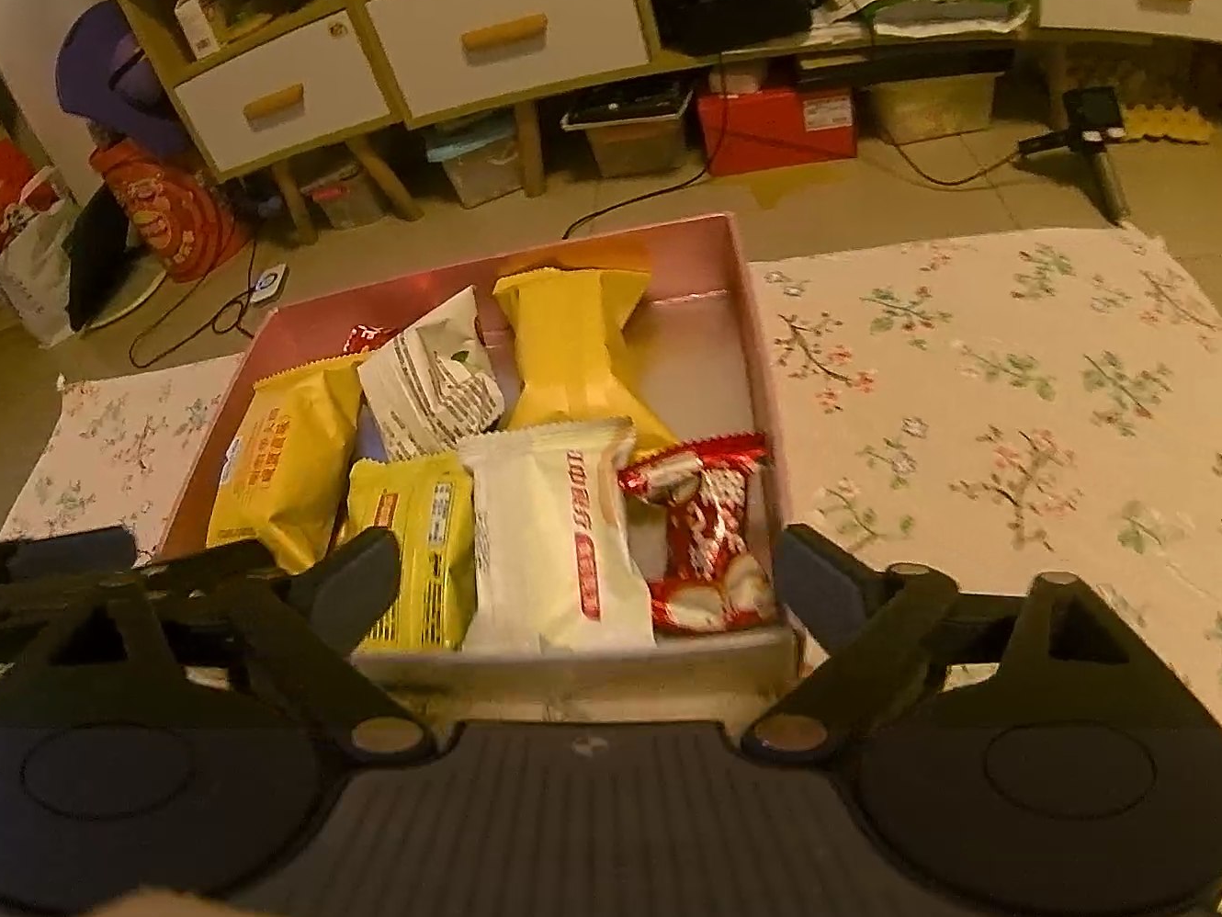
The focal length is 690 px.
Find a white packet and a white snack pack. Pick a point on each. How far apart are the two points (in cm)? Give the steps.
White packet: pixel (432, 391), depth ≈ 26.8 cm
White snack pack: pixel (559, 583), depth ≈ 21.2 cm
Difference in the image plane ≈ 8.0 cm
Depth difference = 26.8 − 21.2 = 5.6 cm
Total distance = √(difference in the image plane² + depth difference²) = √(8.0² + 5.6²) = 9.8 cm
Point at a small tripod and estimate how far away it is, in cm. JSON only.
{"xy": [1095, 118], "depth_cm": 67.8}
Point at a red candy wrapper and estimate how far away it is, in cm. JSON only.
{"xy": [712, 586], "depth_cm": 20.2}
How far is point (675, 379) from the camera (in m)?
0.302
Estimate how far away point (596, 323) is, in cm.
26.8
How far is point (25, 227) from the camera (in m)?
1.141
